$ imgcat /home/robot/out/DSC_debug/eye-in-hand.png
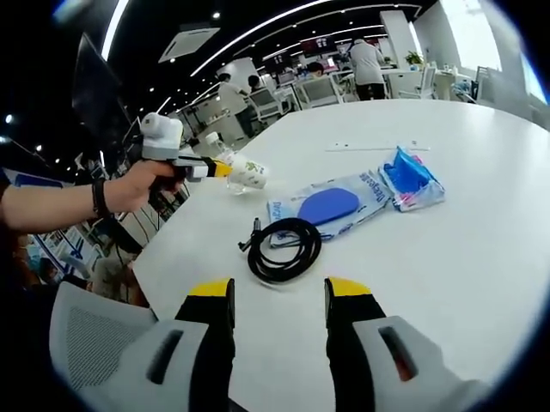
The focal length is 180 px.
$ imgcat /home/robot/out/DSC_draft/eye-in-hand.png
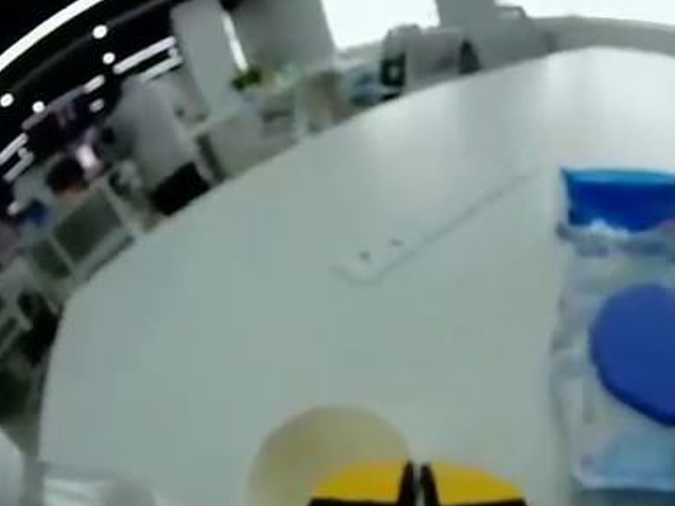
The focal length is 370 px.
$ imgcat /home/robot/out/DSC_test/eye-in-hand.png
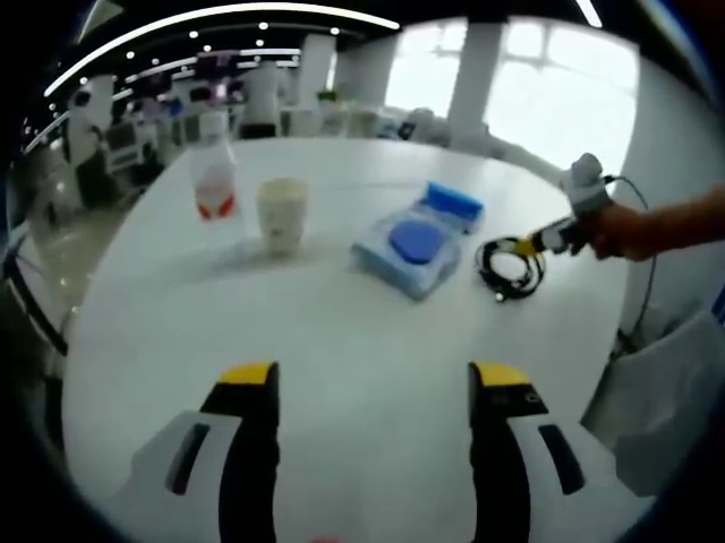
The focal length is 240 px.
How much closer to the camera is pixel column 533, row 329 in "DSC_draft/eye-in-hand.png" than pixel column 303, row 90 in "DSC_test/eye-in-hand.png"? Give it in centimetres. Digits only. 376.9
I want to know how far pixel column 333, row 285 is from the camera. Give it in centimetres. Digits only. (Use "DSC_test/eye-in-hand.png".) 26.0
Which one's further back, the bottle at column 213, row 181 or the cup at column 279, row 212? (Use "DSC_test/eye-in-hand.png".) cup
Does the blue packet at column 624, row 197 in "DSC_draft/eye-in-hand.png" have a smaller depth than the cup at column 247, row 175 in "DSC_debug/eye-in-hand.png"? Yep
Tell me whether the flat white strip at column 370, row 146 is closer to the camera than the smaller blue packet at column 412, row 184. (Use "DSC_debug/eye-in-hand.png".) Nope
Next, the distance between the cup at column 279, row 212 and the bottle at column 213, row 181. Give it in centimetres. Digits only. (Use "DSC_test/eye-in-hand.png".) 8.3
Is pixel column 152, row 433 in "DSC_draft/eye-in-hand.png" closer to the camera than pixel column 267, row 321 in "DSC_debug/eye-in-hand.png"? Nope
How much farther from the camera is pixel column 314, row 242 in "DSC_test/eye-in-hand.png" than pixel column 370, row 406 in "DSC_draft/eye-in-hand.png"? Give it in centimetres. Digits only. 9.3
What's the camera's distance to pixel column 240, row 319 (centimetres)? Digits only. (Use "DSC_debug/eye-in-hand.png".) 20.8
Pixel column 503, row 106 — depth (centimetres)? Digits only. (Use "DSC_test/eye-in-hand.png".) 197.3
